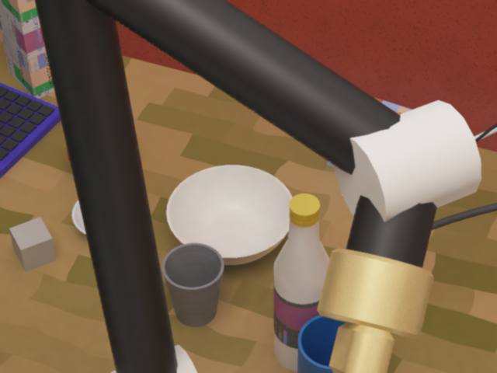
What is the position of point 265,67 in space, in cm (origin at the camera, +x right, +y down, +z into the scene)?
(1.2, -8.3, 90.4)

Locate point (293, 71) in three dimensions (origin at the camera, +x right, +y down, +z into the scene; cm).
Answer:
(3.2, -8.1, 90.6)

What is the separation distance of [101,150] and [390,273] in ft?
0.856

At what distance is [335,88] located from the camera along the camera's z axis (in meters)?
0.909

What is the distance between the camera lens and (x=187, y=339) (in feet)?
4.724

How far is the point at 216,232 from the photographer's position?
1.548m

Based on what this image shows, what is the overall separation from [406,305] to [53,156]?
85.0 cm

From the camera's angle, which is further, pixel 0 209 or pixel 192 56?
pixel 0 209

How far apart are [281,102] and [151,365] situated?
339mm

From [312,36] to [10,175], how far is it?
0.448 m

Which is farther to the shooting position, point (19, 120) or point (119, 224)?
point (19, 120)

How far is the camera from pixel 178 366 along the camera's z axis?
3.880ft

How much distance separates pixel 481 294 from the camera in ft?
4.855

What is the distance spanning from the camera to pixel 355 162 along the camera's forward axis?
0.910m

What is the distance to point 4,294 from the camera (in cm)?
148.9

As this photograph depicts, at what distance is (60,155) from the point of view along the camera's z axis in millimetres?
1653

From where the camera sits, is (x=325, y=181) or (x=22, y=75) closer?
(x=325, y=181)

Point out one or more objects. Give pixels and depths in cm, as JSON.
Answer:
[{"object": "bottle", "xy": [298, 277], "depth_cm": 130.3}, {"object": "cup", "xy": [193, 273], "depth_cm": 146.1}]
